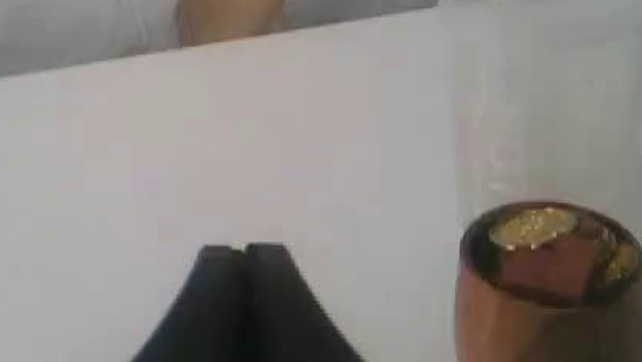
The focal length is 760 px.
Input: If this photo were cut into a left photo and a right photo, which one, right or left, would the wooden cup @ (555, 330) mostly be missing from?
Output: Left.
Input: If you had to nudge the wooden cup @ (555, 330) into the gripper's reach, which direction, right or left, in the camera frame would you nudge it?
Output: Left.
